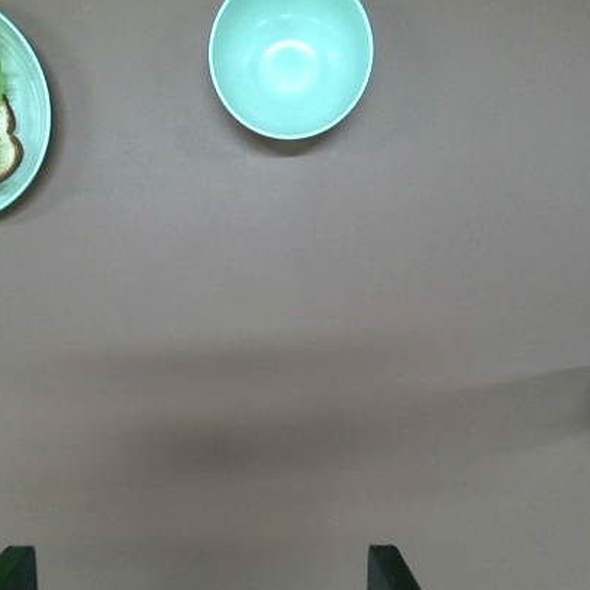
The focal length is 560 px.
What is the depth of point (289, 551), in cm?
60.3
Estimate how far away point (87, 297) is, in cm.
55.0
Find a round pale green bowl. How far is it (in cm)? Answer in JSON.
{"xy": [290, 52], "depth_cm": 49.7}
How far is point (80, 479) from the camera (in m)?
0.588
